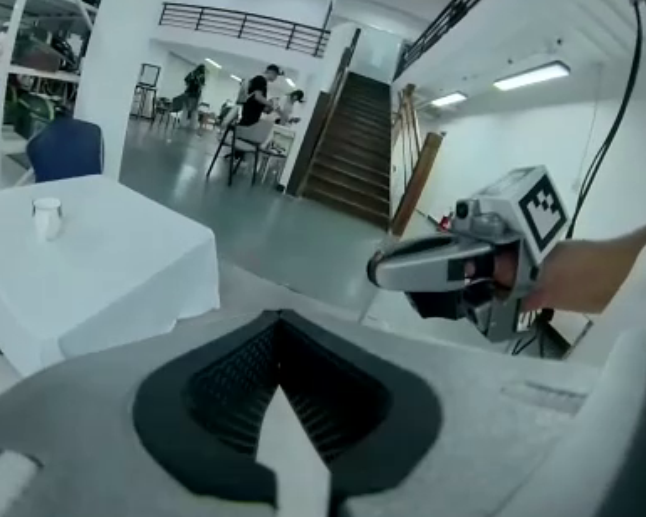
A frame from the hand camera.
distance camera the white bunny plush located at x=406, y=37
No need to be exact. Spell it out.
White bunny plush not found.
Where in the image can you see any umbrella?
Not visible.
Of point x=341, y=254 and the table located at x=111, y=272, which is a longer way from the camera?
Point x=341, y=254.
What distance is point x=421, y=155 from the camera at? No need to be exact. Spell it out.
Two hundred seventy-seven centimetres.
